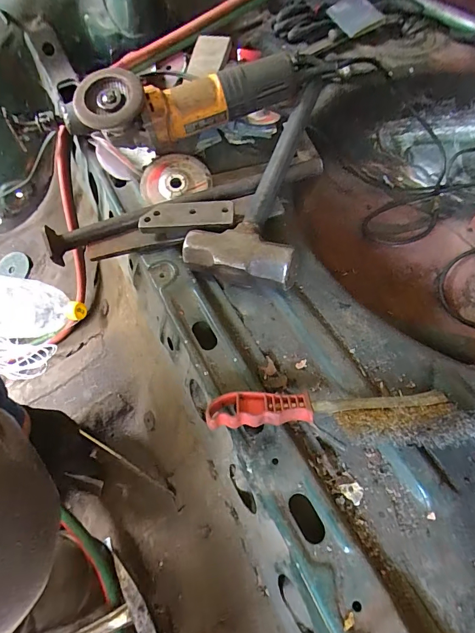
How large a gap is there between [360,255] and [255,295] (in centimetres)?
26.1

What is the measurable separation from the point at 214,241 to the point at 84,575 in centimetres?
45.2

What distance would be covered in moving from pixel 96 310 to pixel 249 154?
0.370 metres

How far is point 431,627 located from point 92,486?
458 mm

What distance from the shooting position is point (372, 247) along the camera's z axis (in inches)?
23.63

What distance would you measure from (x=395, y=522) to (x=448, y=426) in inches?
3.56

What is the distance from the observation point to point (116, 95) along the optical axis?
457 millimetres

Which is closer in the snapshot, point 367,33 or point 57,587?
point 57,587

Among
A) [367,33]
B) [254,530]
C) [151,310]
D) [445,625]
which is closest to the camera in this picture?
[445,625]

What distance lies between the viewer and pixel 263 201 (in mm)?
438

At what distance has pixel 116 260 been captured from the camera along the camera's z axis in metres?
0.576

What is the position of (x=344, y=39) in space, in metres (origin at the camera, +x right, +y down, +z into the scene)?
(0.195, -0.507, 0.672)

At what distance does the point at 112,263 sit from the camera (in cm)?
58.3

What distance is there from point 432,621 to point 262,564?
0.147 metres

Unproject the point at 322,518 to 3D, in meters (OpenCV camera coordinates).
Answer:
(0.069, 0.164, 0.299)

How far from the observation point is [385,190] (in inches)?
27.60

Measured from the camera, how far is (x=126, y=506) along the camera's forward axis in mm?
534

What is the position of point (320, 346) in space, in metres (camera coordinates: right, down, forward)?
(0.085, 0.031, 0.378)

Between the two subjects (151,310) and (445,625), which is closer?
(445,625)

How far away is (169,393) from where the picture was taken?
47.3 cm

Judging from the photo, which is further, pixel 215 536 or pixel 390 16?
pixel 390 16

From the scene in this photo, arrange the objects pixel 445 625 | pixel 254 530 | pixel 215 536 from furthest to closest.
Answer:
pixel 215 536
pixel 254 530
pixel 445 625

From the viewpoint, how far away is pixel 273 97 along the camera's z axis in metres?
0.501
